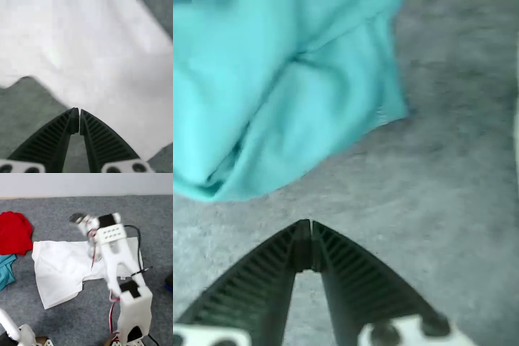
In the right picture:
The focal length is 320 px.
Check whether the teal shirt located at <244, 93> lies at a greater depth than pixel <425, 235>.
No.
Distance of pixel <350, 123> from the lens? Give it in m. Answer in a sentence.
The camera is separated from pixel <350, 123> by 0.18 meters.
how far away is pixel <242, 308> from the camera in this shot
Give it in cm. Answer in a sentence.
Pixel <242, 308> appears at a camera distance of 8 centimeters.
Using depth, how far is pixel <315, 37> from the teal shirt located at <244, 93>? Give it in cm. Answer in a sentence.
The vector from pixel <315, 37> to the teal shirt located at <244, 93> has a length of 5 centimeters.
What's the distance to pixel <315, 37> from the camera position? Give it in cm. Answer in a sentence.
In camera coordinates, pixel <315, 37> has a depth of 17 centimeters.
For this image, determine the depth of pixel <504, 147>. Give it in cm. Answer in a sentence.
Looking through the camera, pixel <504, 147> is about 20 centimeters away.
